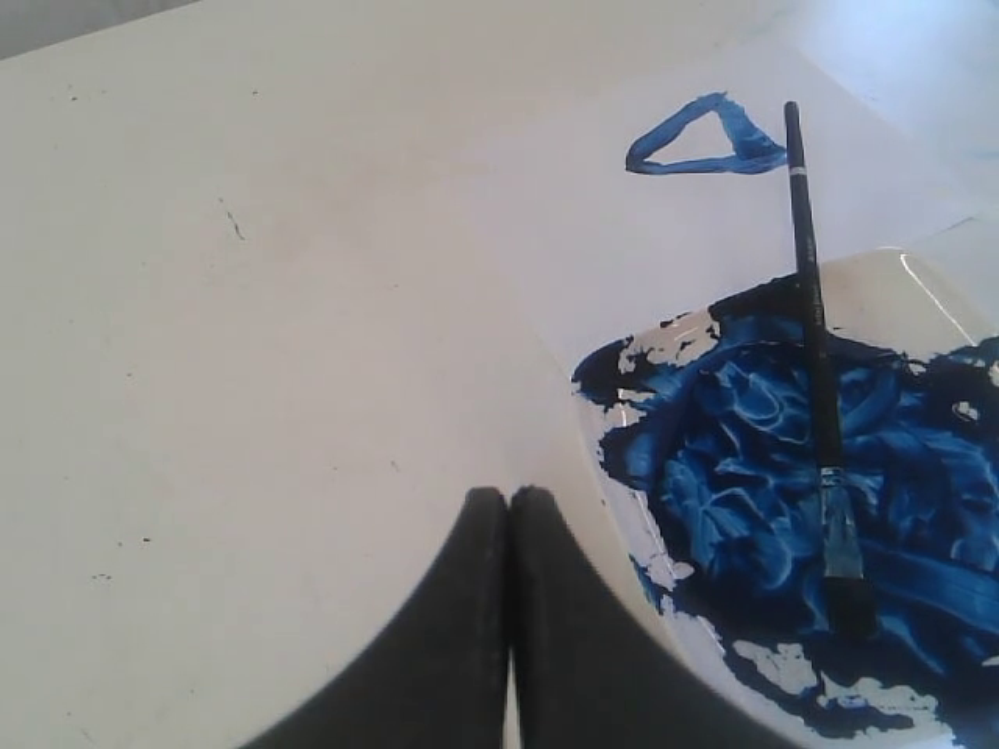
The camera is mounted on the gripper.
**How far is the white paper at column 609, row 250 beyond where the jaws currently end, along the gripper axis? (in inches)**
14.2 inches.

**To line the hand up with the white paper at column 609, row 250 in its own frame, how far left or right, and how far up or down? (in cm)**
6.8 centimetres to the right, 4.2 centimetres down.

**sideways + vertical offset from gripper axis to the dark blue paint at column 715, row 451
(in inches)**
4.2 inches to the right, 4.5 inches down.

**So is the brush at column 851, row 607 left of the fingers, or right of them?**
Right.

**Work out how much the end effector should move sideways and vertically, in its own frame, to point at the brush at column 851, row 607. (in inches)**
6.0 inches to the right, 6.2 inches down.

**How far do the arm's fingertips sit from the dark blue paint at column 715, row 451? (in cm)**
28.7 centimetres.

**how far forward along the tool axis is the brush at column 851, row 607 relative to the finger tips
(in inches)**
6.9 inches.

